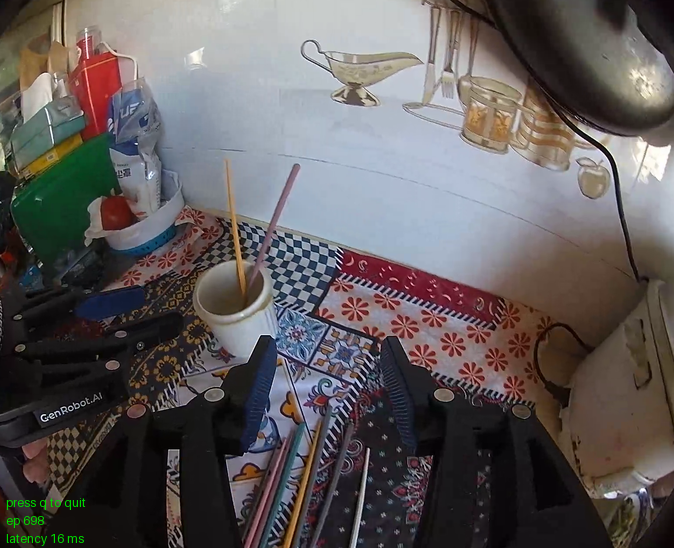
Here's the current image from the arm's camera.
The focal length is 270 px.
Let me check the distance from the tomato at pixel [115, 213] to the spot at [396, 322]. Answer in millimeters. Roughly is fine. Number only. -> 508
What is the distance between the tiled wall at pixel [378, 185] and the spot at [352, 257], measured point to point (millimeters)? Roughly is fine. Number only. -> 121
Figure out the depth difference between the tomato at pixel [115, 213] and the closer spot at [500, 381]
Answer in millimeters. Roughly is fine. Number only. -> 58
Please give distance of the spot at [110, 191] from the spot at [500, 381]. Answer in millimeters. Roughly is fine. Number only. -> 761
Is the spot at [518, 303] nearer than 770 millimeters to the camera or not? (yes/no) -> yes
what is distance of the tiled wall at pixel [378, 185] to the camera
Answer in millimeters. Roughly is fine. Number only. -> 320
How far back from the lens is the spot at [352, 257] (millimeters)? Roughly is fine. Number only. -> 401
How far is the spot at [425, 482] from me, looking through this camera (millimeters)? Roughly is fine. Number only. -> 218
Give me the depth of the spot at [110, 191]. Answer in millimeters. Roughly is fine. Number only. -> 391
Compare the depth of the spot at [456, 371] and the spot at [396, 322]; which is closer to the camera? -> spot at [456, 371]
